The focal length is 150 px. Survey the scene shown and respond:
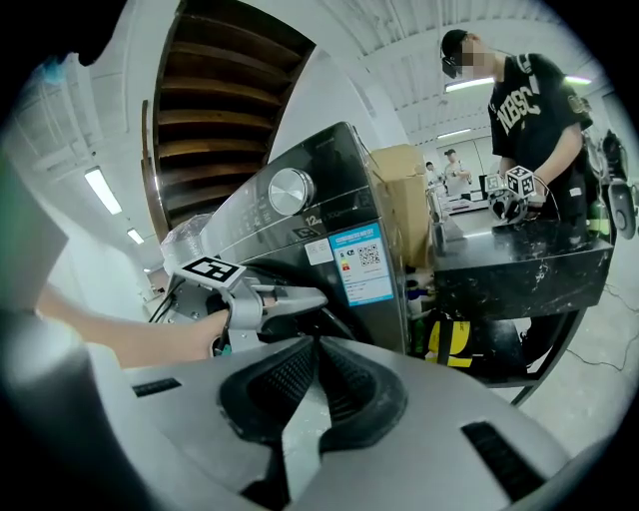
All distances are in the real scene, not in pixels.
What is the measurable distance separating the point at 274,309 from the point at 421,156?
88.1cm

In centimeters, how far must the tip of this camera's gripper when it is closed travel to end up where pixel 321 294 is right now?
9.2

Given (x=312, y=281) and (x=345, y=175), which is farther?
(x=312, y=281)

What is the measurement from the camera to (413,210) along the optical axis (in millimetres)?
587

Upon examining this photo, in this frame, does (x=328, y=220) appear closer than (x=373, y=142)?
Yes

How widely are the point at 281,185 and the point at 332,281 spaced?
0.156m

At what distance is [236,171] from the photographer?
4.690 feet

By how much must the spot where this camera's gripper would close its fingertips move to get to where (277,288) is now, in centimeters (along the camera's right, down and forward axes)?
(-4.4, -1.9, 7.1)

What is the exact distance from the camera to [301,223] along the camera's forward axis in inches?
8.32

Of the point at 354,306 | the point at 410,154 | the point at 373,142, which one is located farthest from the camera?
the point at 373,142

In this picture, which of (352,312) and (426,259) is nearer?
(352,312)

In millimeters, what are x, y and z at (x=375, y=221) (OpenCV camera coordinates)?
(68, -48, 173)

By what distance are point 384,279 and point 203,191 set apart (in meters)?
1.941

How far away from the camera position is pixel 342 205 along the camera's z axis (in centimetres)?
18.1

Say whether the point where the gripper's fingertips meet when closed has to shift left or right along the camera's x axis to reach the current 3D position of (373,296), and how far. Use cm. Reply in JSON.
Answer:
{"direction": "right", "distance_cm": 8.5}

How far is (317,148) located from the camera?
168mm

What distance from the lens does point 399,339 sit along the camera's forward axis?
219 mm

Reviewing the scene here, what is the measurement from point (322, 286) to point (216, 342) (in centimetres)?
16.0

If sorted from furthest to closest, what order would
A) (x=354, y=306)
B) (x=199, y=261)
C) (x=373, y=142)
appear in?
1. (x=373, y=142)
2. (x=354, y=306)
3. (x=199, y=261)

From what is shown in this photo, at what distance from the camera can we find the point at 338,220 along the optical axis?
18.9cm

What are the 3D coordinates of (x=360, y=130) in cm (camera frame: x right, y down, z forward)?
(37.0, -116.0, 106.6)

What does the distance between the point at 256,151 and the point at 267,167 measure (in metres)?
1.763

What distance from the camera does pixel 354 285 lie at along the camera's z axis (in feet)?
0.687

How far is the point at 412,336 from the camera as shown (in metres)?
0.674

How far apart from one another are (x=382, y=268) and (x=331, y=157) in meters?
0.158

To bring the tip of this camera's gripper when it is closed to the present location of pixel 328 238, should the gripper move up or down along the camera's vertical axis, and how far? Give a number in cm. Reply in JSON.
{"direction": "up", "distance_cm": 8.4}

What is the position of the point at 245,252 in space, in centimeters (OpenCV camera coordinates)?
(-15.4, -1.8, 29.3)
